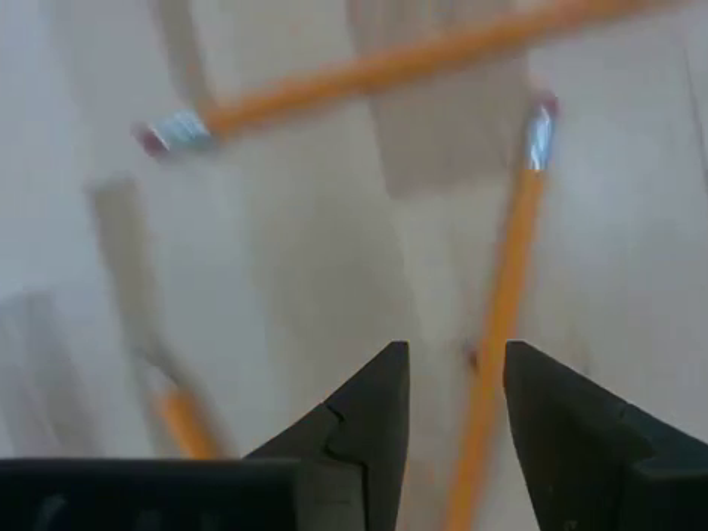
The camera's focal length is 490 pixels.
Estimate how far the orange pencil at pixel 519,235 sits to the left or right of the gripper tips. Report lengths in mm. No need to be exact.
right 19 mm
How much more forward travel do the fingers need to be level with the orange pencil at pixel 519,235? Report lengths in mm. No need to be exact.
around 39 mm
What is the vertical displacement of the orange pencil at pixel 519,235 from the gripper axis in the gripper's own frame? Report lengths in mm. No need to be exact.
up 18 mm
